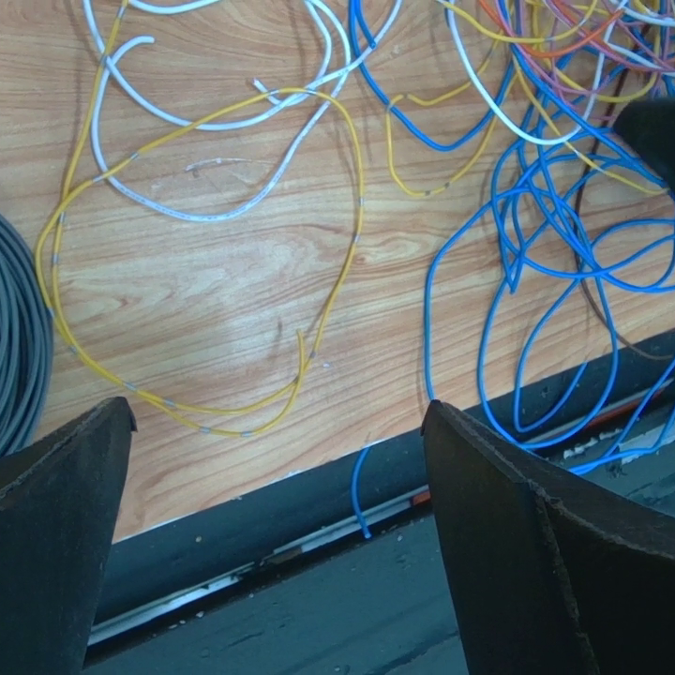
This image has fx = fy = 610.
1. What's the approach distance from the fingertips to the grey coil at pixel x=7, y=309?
0.037 m
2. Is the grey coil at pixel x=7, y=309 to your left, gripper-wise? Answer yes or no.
yes
